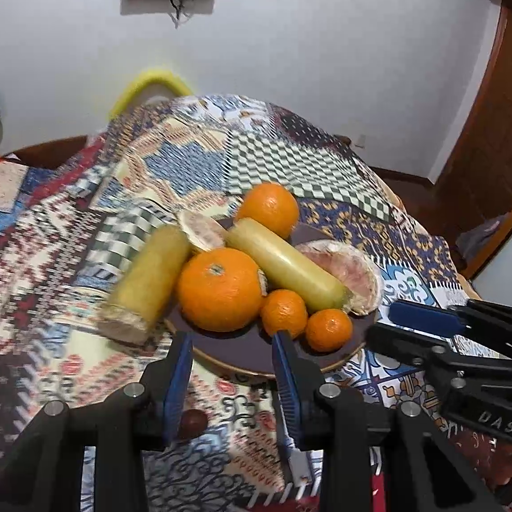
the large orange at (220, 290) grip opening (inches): 2.3
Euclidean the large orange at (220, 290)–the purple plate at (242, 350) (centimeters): 4.7
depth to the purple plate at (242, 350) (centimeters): 18.6
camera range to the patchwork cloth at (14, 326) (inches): 6.4
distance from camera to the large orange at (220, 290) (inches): 7.0
